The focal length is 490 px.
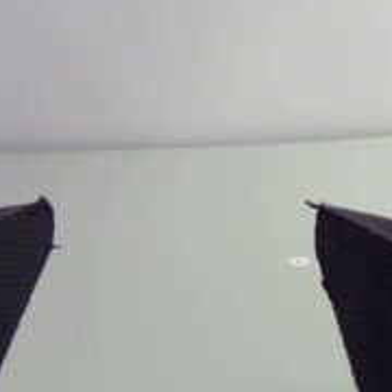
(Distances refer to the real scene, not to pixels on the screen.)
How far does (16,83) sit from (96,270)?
1.430 feet

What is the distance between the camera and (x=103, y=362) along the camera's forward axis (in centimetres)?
34.8

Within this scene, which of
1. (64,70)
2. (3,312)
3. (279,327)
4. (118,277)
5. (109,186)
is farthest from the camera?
(64,70)

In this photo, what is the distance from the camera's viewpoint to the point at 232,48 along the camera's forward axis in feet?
2.517

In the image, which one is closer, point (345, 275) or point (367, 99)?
point (345, 275)

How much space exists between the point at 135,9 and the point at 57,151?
0.265m

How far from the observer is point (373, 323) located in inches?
3.14

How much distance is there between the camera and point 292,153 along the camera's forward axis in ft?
2.531

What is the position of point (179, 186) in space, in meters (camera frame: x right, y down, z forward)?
(-0.022, -0.013, 0.659)

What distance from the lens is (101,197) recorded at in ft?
2.061

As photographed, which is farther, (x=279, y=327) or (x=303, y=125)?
(x=303, y=125)

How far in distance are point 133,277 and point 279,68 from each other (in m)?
0.479

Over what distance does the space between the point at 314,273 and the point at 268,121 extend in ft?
1.374

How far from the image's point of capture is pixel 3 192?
2.062 feet

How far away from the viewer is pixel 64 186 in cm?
66.1

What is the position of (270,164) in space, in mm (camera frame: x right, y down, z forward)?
(111, -45, 723)

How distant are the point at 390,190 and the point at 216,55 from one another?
351 mm

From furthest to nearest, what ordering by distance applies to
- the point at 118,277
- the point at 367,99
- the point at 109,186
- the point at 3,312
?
the point at 367,99
the point at 109,186
the point at 118,277
the point at 3,312

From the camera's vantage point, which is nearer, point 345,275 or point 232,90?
point 345,275

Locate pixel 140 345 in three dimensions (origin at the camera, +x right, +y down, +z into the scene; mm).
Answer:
(-42, 116, 367)

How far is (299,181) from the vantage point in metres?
0.665

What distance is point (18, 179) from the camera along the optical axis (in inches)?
26.69

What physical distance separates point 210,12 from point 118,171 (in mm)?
289
